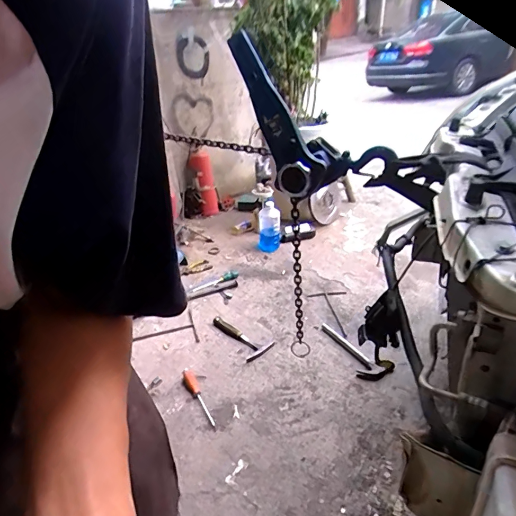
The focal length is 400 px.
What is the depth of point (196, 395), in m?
1.361
